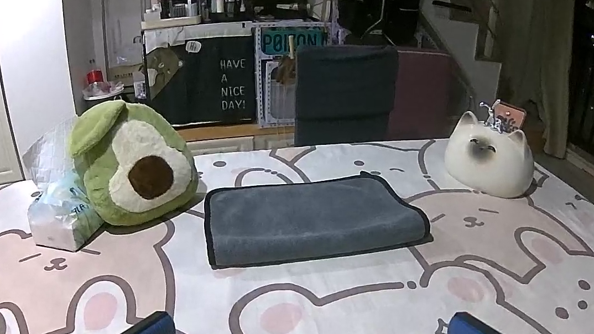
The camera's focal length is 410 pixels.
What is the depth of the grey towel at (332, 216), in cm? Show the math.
Physical span ~ 28.9 cm
Endpoints: (205, 231), (415, 207)
Apparent span = sqrt((415 - 205)**2 + (231 - 207)**2) = 211 px
Distance = focal length * physical span / apparent span = 410 * 28.9 / 211 = 56.2 cm
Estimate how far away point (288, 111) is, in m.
2.243
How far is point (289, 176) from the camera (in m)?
0.703
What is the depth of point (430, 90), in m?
2.110
